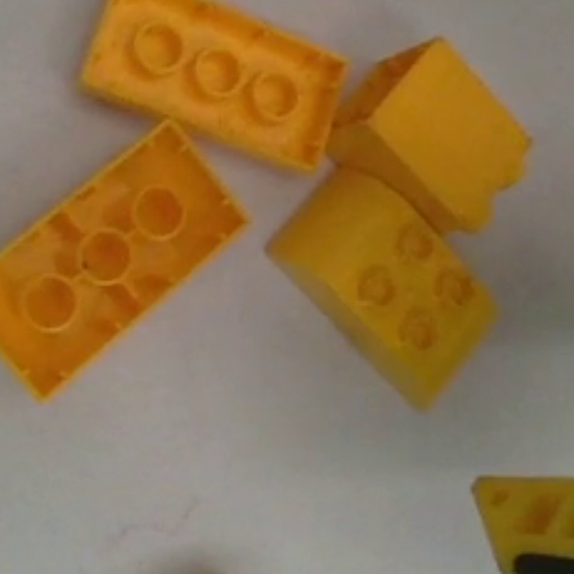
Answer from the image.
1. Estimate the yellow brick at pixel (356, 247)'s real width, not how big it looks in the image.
Around 3.4 centimetres, I'd say.
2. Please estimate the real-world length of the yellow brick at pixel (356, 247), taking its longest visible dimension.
Around 6.0 centimetres, longest side.
